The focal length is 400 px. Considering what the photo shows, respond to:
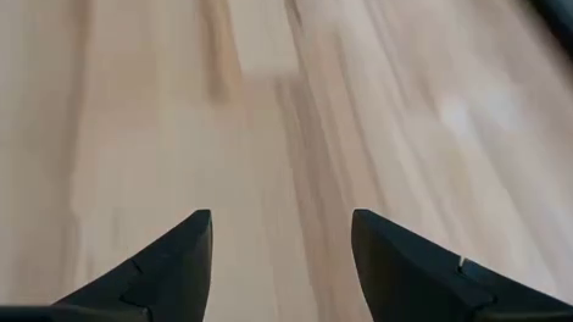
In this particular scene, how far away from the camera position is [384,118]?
0.262 metres

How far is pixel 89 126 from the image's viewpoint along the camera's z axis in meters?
0.199

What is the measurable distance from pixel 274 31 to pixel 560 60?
256 mm

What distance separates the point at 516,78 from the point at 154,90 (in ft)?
0.914

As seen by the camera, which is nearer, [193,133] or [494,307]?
[494,307]

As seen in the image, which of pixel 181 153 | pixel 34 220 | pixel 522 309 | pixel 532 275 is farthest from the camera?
pixel 532 275

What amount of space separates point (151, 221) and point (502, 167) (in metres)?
0.224

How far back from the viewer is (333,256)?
202 mm

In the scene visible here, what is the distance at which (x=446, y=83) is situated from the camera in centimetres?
29.9

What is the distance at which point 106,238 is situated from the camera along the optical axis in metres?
0.174

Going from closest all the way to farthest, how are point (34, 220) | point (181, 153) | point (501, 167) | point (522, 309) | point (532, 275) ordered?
point (522, 309)
point (34, 220)
point (181, 153)
point (532, 275)
point (501, 167)

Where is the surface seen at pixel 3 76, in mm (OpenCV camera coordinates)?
(-154, -46, 198)

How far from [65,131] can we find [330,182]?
0.145 metres

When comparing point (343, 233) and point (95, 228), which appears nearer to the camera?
point (95, 228)

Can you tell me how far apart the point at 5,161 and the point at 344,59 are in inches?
8.52

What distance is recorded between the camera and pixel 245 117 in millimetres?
231

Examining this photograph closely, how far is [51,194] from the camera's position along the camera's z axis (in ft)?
0.576

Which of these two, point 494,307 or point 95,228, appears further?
point 95,228

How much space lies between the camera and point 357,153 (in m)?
0.241

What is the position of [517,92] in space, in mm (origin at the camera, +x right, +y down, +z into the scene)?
(177, -53, 317)

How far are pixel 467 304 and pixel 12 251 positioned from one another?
17.5 centimetres

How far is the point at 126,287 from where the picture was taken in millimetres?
60

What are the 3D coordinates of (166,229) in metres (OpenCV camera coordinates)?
(-0.057, 0.033, 0.184)
